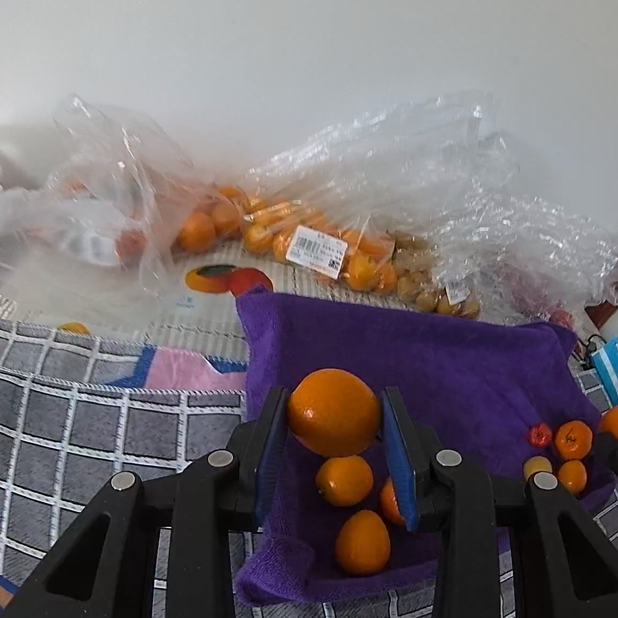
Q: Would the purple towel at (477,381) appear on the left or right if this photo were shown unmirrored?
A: right
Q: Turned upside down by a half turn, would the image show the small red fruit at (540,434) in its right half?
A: no
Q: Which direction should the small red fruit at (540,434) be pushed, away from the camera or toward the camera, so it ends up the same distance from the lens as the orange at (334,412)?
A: toward the camera
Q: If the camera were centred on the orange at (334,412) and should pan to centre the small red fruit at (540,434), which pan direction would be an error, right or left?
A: left
